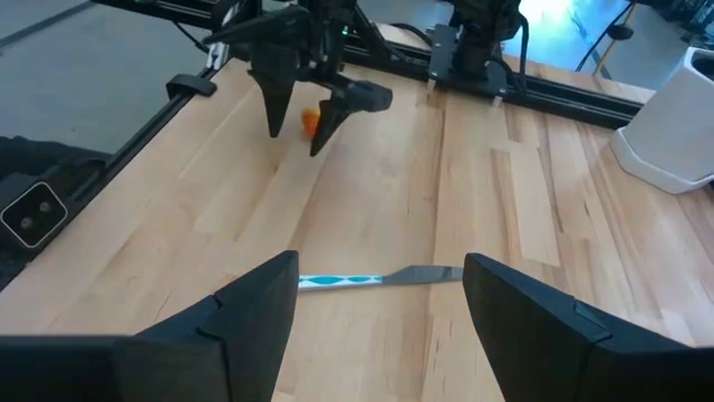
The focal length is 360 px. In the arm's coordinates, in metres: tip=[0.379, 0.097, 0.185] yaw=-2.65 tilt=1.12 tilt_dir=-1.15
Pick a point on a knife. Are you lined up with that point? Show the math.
Knife: at (417, 274)
Spot straight below the gripper: below the picture
Offset right in the picture ~ 0.077 m
Offset up in the picture ~ 0.124 m
Picture right, in the arm's axes = (cos(yaw), sin(yaw)) = (cos(-2.65), sin(-2.65)) = (-0.882, -0.472)
Picture up, in the arm's axes = (-sin(yaw), cos(yaw)) = (0.472, -0.882)
Move = offset right * picture right + offset up * picture up = 0.077 * (-0.882, -0.472) + 0.124 * (0.472, -0.882) = (-0.009, -0.146) m
Goal = tip + move = (0.379, 0.097) + (-0.009, -0.146) = (0.370, -0.049) m
Distance to move = sqrt((-0.009)**2 + (-0.146)**2) = 0.146 m
Lined up (within 0.02 m)? 0.146 >= 0.02, so no
